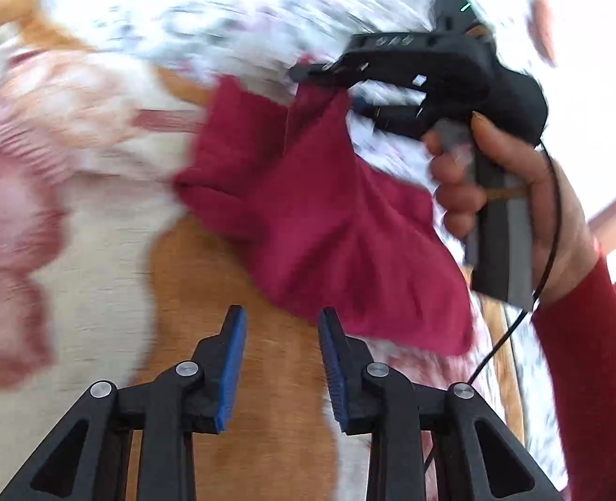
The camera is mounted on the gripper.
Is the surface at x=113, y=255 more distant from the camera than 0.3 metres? No
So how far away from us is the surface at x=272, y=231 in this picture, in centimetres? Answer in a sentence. The camera sees the surface at x=272, y=231 at a depth of 19.5 centimetres.
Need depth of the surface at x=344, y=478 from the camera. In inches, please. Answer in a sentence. The camera sees the surface at x=344, y=478 at a depth of 6.1 inches.
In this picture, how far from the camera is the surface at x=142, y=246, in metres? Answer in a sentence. From where the picture was taken, the surface at x=142, y=246 is about 0.160 metres away.
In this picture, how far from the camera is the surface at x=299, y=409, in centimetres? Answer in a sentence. The distance from the camera to the surface at x=299, y=409 is 16.9 centimetres.
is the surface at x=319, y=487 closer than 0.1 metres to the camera No
